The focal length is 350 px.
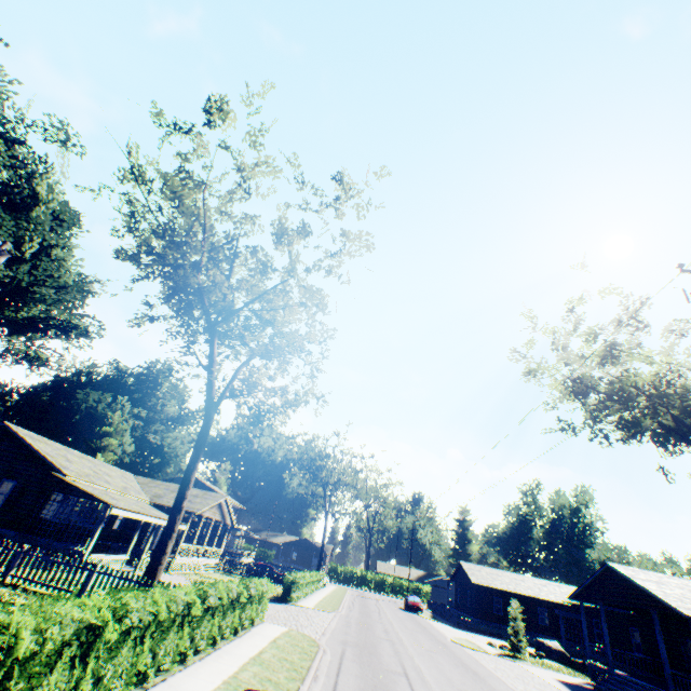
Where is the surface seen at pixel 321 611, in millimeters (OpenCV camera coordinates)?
(-1783, 19535, 25359)

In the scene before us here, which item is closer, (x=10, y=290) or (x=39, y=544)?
(x=39, y=544)

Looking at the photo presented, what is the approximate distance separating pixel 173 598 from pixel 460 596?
50495 mm

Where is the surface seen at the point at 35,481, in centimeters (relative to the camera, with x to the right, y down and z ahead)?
(-1933, 844, 2152)

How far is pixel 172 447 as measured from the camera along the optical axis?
2421 inches

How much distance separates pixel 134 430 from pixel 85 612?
63.8 metres

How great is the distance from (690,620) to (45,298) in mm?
64077

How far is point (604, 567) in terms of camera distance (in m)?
22.7

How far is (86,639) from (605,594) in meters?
29.7

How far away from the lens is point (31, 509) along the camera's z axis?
2064 cm

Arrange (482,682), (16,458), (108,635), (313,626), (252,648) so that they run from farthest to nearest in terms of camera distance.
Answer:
(16,458), (313,626), (482,682), (252,648), (108,635)

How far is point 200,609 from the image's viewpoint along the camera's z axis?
9.71 m

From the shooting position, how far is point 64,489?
20703 mm

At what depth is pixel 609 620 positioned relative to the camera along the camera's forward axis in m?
29.1

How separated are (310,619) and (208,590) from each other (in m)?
14.4

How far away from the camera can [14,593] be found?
1266cm

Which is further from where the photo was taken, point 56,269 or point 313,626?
point 56,269

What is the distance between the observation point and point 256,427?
73.7 feet

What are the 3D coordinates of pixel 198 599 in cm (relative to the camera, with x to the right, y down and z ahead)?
(-410, 708, 962)

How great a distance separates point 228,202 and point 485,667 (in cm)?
2927

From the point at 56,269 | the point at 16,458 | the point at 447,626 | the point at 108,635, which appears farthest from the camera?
the point at 56,269

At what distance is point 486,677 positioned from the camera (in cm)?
1694

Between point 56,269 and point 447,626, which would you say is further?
point 56,269
